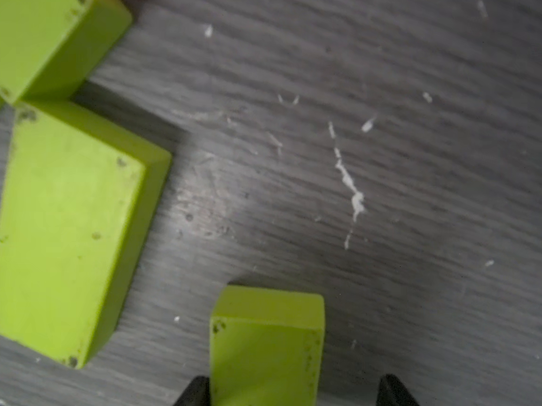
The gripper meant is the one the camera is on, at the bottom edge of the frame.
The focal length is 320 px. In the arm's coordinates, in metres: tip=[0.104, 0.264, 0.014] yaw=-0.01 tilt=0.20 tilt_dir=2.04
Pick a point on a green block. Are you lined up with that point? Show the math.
Green block: pixel (266, 340)
Spot straight below the gripper: (302, 390)
Error right in the image ≈ -0.008 m
Error up in the image ≈ 0.024 m
Image right, in the arm's axes = (cos(yaw), sin(yaw)) = (cos(-0.01), sin(-0.01)) = (1.000, -0.010)
Image up, in the arm's axes = (-sin(yaw), cos(yaw)) = (0.010, 1.000)
Move = error right × image right + error up × image up = -0.008 × (1.000, -0.010) + 0.024 × (0.010, 1.000) = (-0.008, 0.024) m
New position = tip + move = (0.104, 0.264) + (-0.008, 0.024) = (0.096, 0.288) m
Distance to move = √((-0.008)² + 0.024²) = 0.025 m
Lined up (within 0.02 m)? 0.025 ≥ 0.02, so no
